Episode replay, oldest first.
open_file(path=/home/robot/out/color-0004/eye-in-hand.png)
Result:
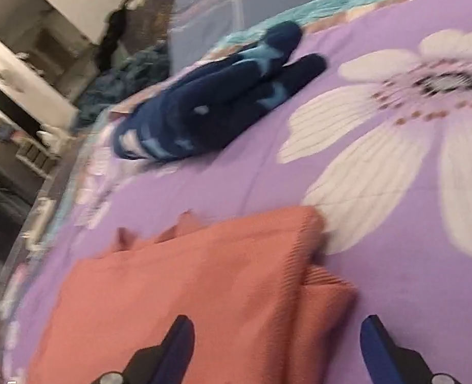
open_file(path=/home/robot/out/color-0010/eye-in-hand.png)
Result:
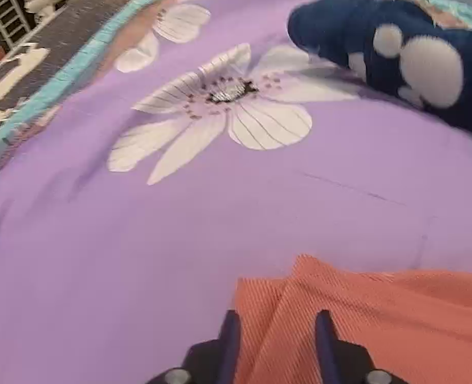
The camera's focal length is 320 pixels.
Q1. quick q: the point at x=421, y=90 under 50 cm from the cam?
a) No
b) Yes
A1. b

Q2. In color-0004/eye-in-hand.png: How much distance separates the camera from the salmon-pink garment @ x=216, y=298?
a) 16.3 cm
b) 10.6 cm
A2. a

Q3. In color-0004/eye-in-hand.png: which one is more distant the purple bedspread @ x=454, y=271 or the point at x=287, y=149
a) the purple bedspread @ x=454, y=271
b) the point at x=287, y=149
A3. b

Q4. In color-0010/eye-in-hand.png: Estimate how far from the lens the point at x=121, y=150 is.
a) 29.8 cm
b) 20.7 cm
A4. a

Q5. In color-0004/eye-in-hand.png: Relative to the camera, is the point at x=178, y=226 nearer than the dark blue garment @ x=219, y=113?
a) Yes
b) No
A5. a

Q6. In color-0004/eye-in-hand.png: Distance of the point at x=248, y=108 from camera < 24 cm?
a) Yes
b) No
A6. b

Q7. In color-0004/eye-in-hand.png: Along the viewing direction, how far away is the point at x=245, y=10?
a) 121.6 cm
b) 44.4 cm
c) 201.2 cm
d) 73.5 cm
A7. d

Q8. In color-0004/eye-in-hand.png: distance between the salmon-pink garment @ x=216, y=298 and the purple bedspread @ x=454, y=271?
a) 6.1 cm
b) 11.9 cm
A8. b

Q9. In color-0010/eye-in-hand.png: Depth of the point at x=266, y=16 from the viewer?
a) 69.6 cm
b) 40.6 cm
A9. b

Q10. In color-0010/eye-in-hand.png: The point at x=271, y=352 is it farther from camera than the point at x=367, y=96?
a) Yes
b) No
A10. b

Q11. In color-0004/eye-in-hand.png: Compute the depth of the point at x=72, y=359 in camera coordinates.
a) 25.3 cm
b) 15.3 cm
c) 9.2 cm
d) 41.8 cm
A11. a

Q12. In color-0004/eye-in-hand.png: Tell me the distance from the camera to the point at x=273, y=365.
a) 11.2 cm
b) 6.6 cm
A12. a

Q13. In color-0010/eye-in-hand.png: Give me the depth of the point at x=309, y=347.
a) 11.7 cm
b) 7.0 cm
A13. a

